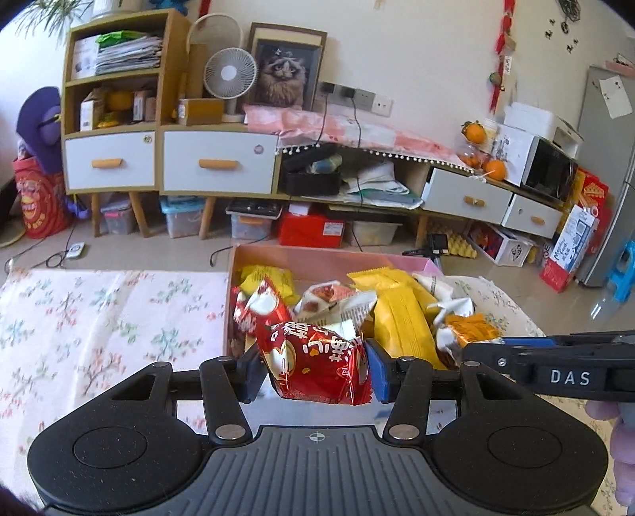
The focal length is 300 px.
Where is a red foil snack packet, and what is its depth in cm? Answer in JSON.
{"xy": [318, 363], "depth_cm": 12.7}
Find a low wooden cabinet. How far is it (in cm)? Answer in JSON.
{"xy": [218, 163], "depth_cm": 84.0}
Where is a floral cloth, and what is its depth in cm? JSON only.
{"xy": [99, 318], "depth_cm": 24.5}
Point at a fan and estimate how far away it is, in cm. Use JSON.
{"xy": [230, 76], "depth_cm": 79.0}
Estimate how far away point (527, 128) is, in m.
0.995
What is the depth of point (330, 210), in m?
1.036
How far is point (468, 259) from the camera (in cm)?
129.3
